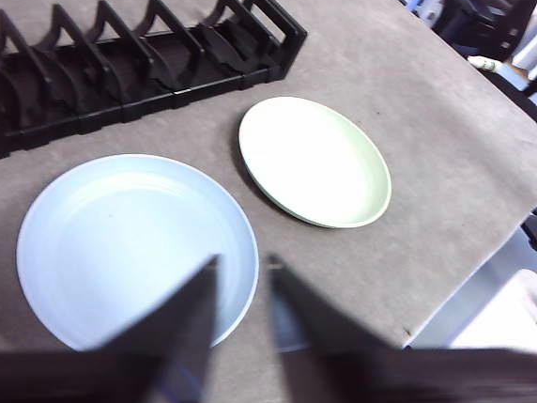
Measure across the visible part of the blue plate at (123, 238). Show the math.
Real size ≈ 20.0 cm
Edge pixels: (16, 254), (257, 247)
Size in the image = √((257 - 16)² + (254 - 247)²) = 241 px
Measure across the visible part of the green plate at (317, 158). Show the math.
Real size ≈ 20.1 cm
Edge pixels: (246, 113), (382, 215)
Size in the image = √((382 - 246)² + (215 - 113)²) = 170 px
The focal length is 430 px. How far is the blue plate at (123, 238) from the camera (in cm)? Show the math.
Distance from the camera = focal length · real size / size in the image = 430 · 20.0 / 241 = 35.7 cm
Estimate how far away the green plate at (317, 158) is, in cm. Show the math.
Distance from the camera = focal length · real size / size in the image = 430 · 20.1 / 170 = 50.8 cm
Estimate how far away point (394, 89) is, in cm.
71.6
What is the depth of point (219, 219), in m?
0.424
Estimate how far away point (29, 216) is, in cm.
34.5
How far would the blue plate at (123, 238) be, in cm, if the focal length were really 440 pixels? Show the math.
Distance from the camera = focal length · real size / size in the image = 440 · 20.0 / 241 = 36.5 cm
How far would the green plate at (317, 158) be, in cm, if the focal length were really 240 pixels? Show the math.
Distance from the camera = focal length · real size / size in the image = 240 · 20.1 / 170 = 28.4 cm
